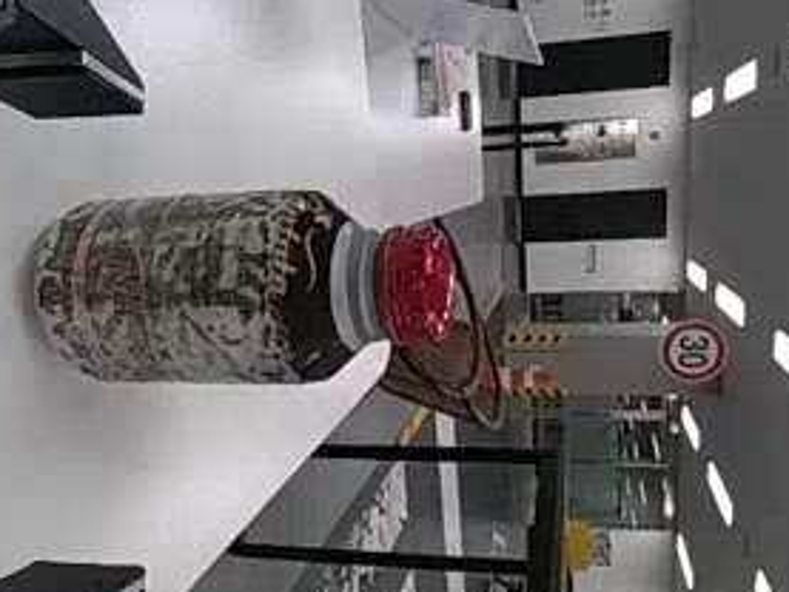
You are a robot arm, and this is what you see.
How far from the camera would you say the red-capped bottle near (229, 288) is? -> 180 mm.
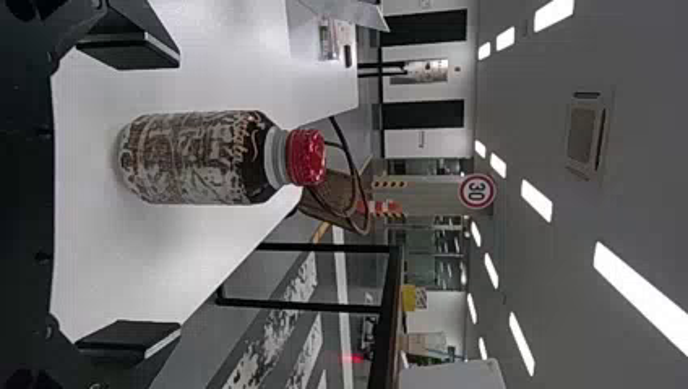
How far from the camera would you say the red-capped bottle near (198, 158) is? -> 216 mm.
